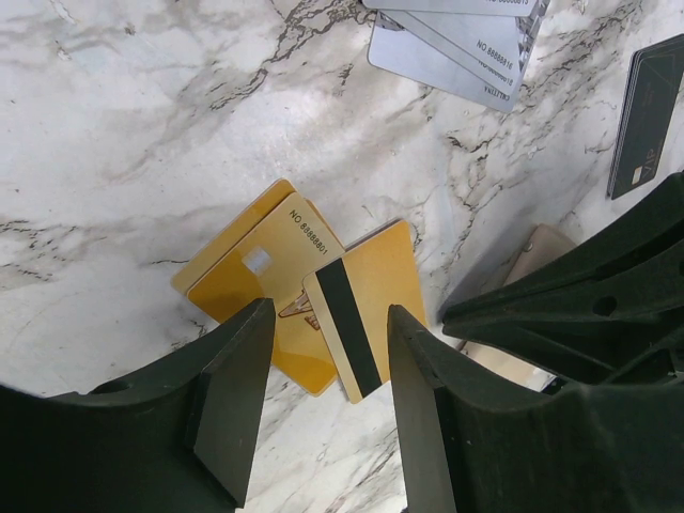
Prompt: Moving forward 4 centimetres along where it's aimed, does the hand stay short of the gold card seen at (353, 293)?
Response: No

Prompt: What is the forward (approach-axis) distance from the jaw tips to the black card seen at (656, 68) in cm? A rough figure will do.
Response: About 16 centimetres

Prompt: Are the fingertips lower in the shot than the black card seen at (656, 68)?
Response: Yes

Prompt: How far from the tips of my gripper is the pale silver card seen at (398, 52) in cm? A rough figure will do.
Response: About 10 centimetres

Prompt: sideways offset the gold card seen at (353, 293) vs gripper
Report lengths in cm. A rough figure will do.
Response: Right: 1 centimetre

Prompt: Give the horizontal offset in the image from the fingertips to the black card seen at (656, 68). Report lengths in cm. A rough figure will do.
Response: Right: 19 centimetres

